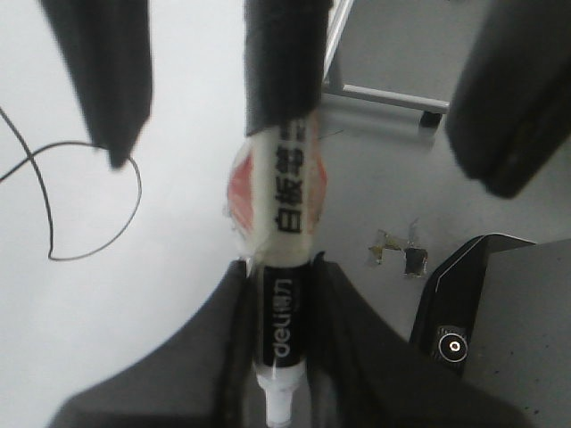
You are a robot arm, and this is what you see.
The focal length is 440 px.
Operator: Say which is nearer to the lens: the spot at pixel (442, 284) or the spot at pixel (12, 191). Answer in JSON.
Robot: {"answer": "spot at pixel (12, 191)"}
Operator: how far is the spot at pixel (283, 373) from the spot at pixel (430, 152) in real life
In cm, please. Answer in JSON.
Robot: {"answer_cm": 120.4}
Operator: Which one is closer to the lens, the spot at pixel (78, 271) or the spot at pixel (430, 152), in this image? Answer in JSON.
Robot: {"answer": "spot at pixel (78, 271)"}
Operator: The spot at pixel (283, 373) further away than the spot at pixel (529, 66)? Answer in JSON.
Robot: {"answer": true}
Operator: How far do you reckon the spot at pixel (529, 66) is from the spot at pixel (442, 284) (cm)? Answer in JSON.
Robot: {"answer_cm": 93.4}
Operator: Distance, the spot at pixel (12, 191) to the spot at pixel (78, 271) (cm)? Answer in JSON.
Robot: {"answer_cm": 7.0}
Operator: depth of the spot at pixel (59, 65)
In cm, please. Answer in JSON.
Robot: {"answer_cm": 30.1}
